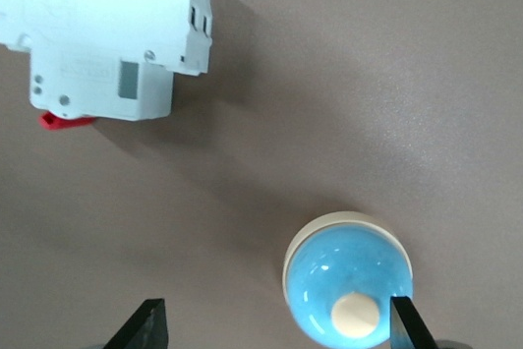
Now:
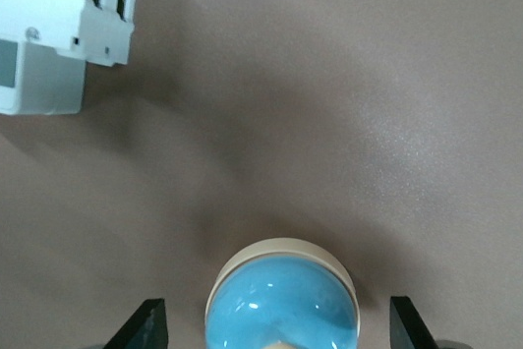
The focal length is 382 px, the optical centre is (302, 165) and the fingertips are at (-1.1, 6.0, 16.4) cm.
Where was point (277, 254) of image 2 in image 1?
[340, 224]
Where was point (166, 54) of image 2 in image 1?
[239, 62]
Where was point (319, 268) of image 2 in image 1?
[375, 233]
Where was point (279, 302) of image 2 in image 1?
[347, 262]
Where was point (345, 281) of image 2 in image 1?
[397, 242]
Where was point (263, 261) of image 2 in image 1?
[329, 231]
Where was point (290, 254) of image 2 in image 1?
[351, 223]
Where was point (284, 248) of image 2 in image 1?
[346, 219]
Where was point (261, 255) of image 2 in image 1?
[327, 226]
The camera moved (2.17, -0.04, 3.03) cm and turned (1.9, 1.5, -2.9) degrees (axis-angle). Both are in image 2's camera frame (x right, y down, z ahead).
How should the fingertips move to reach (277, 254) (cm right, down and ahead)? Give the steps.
In image 1: (340, 224)
Lens distortion: small
With the camera's turn undone = (340, 224) rotated by (-1.9, -1.5, 2.9) degrees = (327, 239)
Parallax in x = 327 - 277 = 50 px
Pixels from centre = 327 - 302 = 25 px
Depth = (focal length × move right - pixels from centre × move ahead) / parallax = (382 × 2.17 - 25 × 3.03) / 50 = (828.94 - 75.75) / 50 = 753.19 / 50 = 15.1 cm
Right of the camera = (x - centre x) × depth / focal length = (277 - 302) × 15.1 / 382 = -1.0 cm
Down from the camera = (y - centre y) × depth / focal length = (254 - 165) × 15.1 / 382 = 3.5 cm
From the fingertips = (right, down, depth) - fingertips = (-1.0, 3.5, 15.1) - (-1.1, 6.0, 16.4) = (0.1, -2.5, -1.3) cm
Is that point where the fingertips would close? no
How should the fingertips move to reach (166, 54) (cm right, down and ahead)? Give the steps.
In image 1: (239, 62)
Lens distortion: small
With the camera's turn undone = (239, 62) rotated by (-1.9, -1.5, 2.9) degrees = (234, 72)
Parallax in x = 234 - 166 = 68 px
Pixels from centre = 234 - 302 = -68 px
Depth = (focal length × move right - pixels from centre × move ahead) / parallax = (382 × 2.17 - (-68) × 3.03) / 68 = (828.94 - (-206.04)) / 68 = 1034.98 / 68 = 15.2 cm
Right of the camera = (x - centre x) × depth / focal length = (166 - 302) × 15.2 / 382 = -5.4 cm
Down from the camera = (y - centre y) × depth / focal length = (54 - 165) × 15.2 / 382 = -4.4 cm
From the fingertips = (right, down, depth) - fingertips = (-5.4, -4.4, 15.2) - (-1.1, 6.0, 16.4) = (-4.3, -10.4, -1.2) cm
Is that point where the fingertips would close? no
